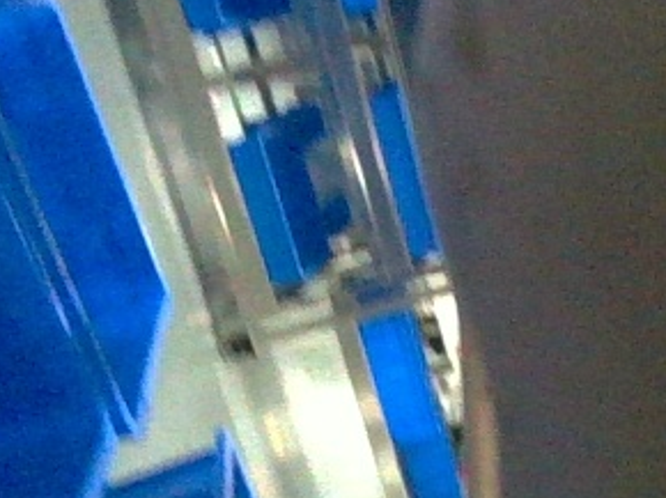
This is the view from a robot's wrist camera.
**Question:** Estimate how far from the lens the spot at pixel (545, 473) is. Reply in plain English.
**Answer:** The spot at pixel (545, 473) sits 64mm from the camera.

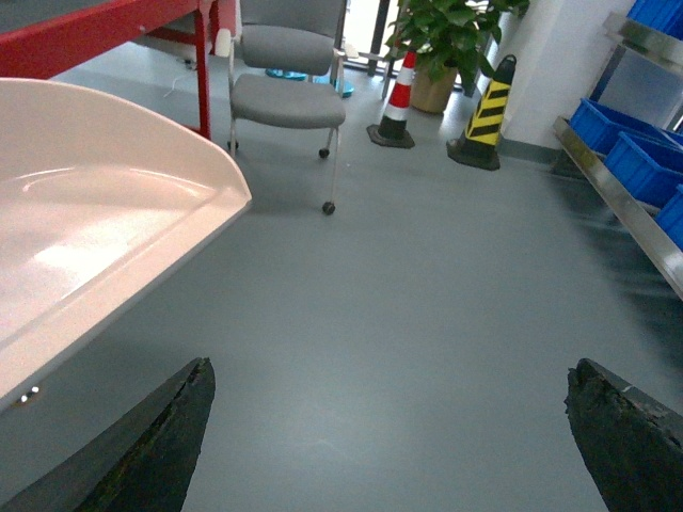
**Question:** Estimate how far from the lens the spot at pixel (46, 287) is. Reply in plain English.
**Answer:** The spot at pixel (46, 287) sits 230mm from the camera.

